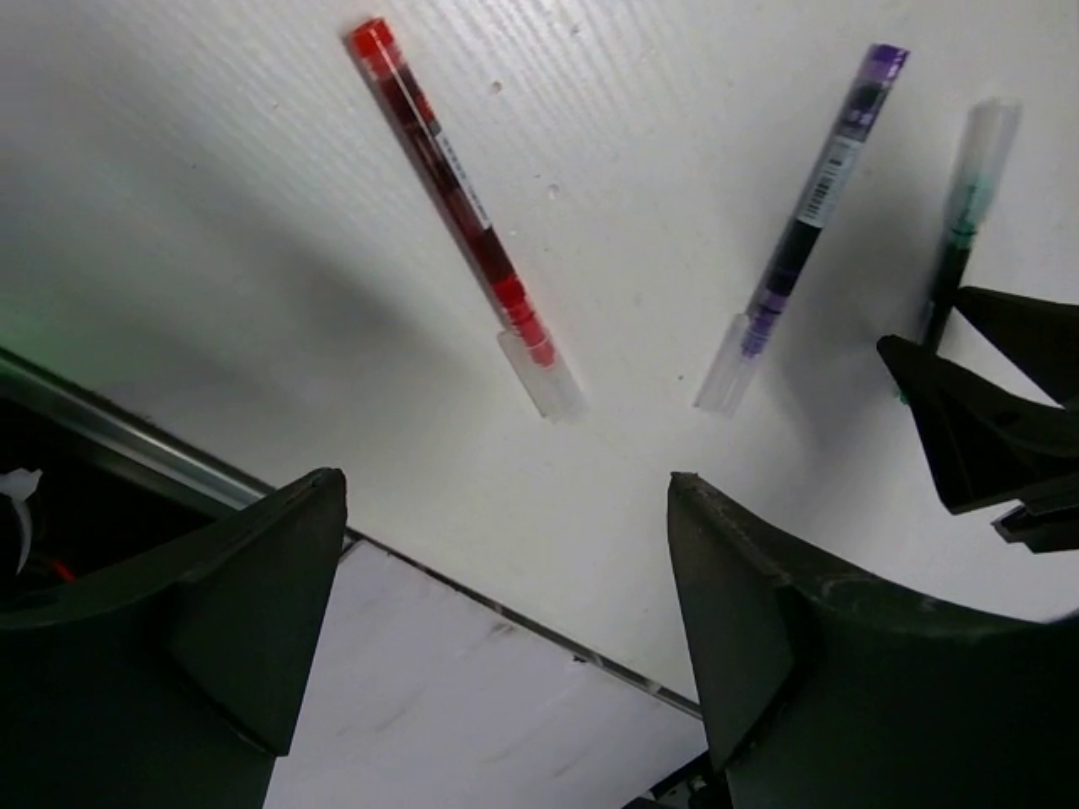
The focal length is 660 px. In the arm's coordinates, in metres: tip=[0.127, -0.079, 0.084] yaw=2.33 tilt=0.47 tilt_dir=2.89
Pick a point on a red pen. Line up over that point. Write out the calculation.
Red pen: pixel (526, 341)
Spot straight below the gripper: (412, 327)
Gap right in the image ≈ 0.036 m
Gap up in the image ≈ -0.009 m
Image right, in the arm's axes = (cos(yaw), sin(yaw)) = (cos(2.33), sin(2.33)) = (-0.688, 0.725)
Image up, in the arm's axes = (-sin(yaw), cos(yaw)) = (-0.725, -0.688)
Move = gap right × image right + gap up × image up = 0.036 × (-0.688, 0.725) + (-0.009) × (-0.725, -0.688) = (-0.018, 0.032) m
Goal = tip + move = (0.127, -0.079) + (-0.018, 0.032) = (0.109, -0.047) m
Distance to move = √((-0.018)² + 0.032²) = 0.037 m
Lined up to begin with (within 0.02 m)? 0.037 ≥ 0.02, so no
